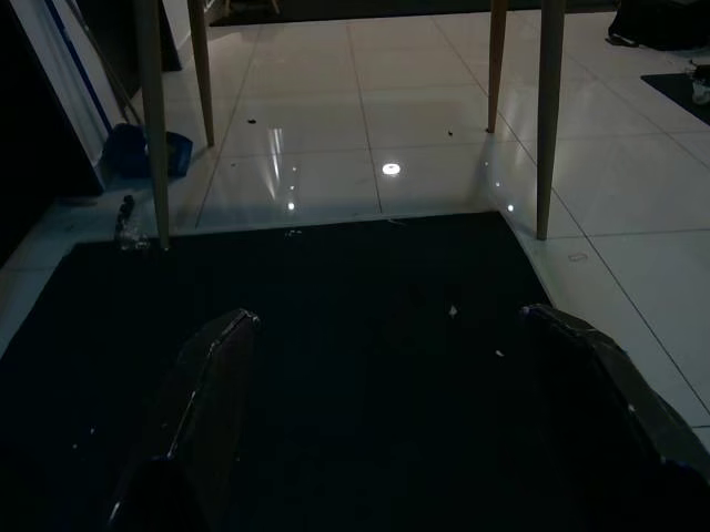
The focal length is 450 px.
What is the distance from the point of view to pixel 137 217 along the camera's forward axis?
4.540 feet

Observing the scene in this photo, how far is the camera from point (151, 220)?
1373 mm

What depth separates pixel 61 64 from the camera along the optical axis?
130.8 cm

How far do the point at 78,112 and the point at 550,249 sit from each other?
1.436 meters

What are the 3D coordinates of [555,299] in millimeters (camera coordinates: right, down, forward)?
(467, 81, 1080)

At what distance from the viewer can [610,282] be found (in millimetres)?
1116

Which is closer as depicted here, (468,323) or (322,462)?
(322,462)

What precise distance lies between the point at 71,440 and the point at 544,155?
46.98 inches

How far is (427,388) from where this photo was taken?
0.922 metres

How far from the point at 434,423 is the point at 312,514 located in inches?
10.69

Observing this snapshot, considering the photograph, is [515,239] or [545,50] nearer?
[545,50]

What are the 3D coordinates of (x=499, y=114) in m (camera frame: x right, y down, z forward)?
(0.557, -0.597, 1.795)

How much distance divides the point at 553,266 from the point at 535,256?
52mm

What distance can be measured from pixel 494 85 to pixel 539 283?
779mm

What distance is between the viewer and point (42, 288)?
3.854ft

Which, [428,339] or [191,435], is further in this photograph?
[428,339]

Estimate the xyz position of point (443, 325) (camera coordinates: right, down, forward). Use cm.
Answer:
(19.2, 13.5, 103.5)

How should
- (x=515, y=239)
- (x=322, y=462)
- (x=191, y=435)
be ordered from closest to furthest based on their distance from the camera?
(x=191, y=435), (x=322, y=462), (x=515, y=239)

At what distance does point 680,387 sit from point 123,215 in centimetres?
147.2

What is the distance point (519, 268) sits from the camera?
1158 millimetres

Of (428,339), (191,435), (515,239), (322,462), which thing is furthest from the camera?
(515,239)

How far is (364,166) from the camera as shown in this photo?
154.8 cm

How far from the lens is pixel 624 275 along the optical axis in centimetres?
113.0
